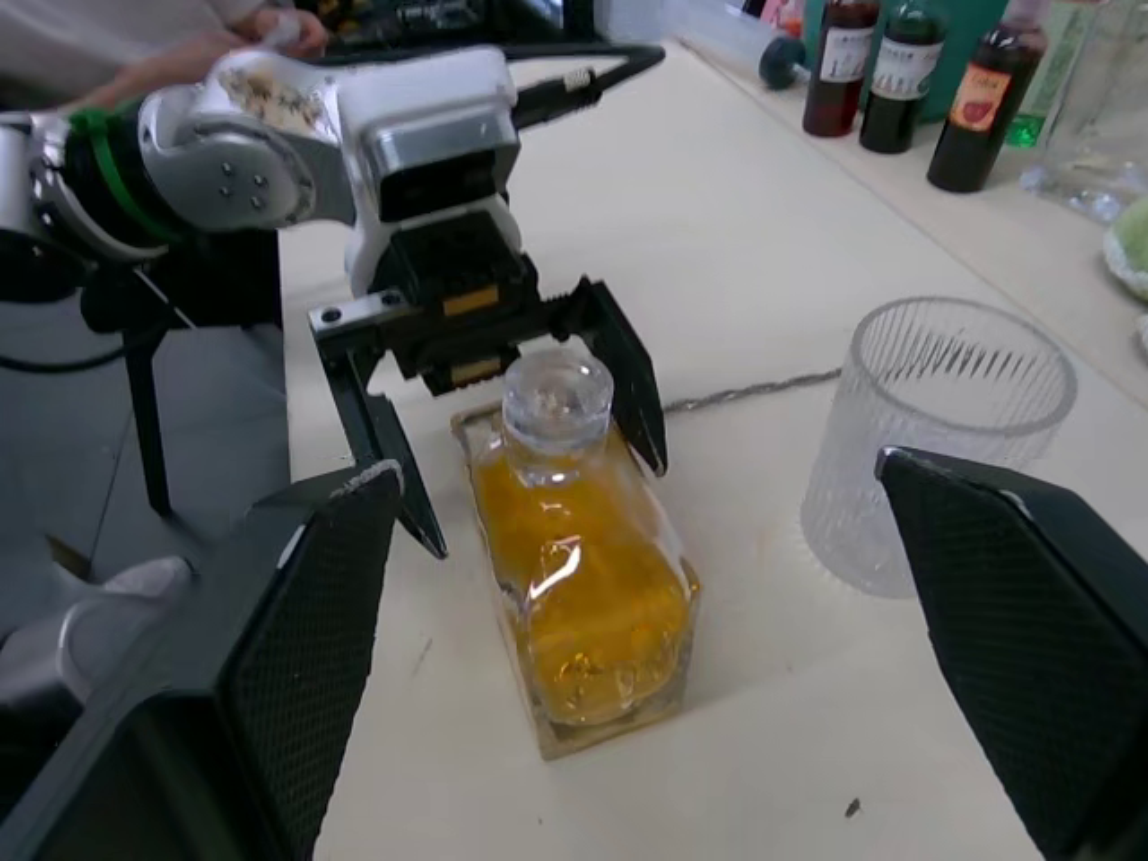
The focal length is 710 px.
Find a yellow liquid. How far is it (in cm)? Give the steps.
Location: (592, 582)
Edge pixels: (507, 596), (668, 551)
Span in pixels = √((668 − 507)² + (596 − 551)²) = 167 px
Actual span ≈ 4.6 cm
Distance = focal length × actual span / span in pixels = 710 × 4.6 / 167 = 19.6 cm
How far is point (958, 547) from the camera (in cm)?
8.3
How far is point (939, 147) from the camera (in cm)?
46.7
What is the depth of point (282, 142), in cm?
26.7
